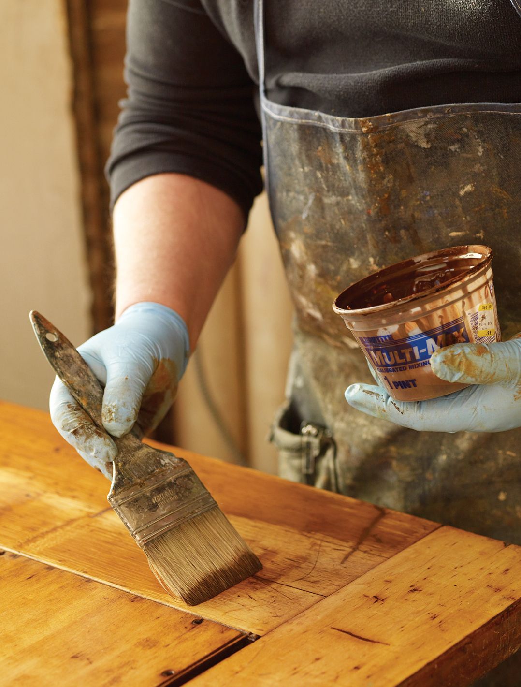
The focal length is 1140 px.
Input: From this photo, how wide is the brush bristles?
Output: Around 7.3 cm
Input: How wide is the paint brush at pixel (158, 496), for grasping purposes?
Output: Around 6.1 cm
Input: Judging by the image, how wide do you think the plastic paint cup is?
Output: Around 10.6 cm
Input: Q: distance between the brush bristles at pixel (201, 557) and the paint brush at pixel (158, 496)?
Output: Around 5.3 cm
